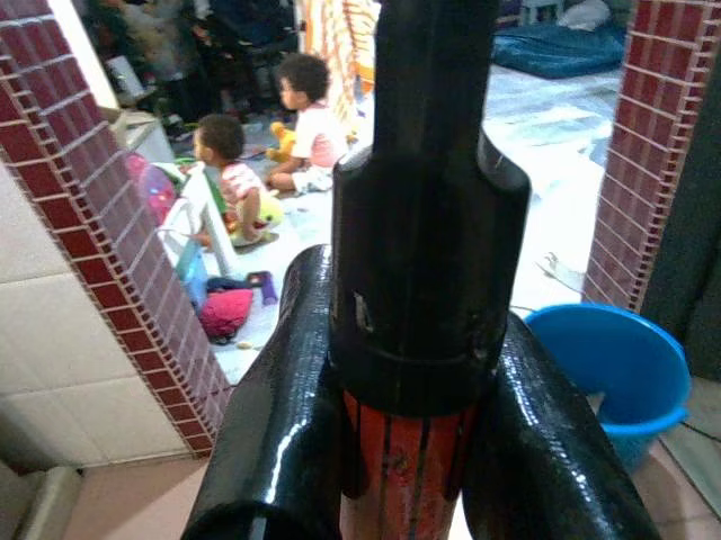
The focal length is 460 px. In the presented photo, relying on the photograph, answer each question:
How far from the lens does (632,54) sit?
74.6 centimetres

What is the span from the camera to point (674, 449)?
83.2cm

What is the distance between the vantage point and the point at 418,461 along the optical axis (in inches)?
2.52

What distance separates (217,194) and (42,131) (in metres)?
0.79

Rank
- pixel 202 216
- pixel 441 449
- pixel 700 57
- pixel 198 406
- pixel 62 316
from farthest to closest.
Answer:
pixel 202 216 → pixel 198 406 → pixel 62 316 → pixel 700 57 → pixel 441 449

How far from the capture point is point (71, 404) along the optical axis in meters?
0.86

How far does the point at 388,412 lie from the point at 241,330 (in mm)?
1285

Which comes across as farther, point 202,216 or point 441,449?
point 202,216

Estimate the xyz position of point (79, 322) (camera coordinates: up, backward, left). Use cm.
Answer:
(-8.7, -74.1, 46.0)

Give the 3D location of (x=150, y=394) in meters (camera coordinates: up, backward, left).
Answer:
(-0.236, -0.856, 0.398)

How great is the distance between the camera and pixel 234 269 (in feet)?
4.74

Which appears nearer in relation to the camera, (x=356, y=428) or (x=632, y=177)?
(x=356, y=428)

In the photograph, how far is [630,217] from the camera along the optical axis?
2.696 feet

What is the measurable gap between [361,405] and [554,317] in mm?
851

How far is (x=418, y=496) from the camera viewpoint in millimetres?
68

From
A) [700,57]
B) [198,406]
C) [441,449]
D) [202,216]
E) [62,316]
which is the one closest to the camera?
[441,449]

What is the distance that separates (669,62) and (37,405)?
1.22 meters

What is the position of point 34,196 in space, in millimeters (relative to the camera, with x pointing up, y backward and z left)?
(97, -608, 437)

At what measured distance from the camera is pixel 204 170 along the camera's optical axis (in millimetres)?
1302

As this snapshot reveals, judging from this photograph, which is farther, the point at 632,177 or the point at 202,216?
the point at 202,216

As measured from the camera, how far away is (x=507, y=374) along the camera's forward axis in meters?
0.06

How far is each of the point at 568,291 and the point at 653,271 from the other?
39.1 cm

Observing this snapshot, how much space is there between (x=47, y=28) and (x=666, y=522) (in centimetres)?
120.8
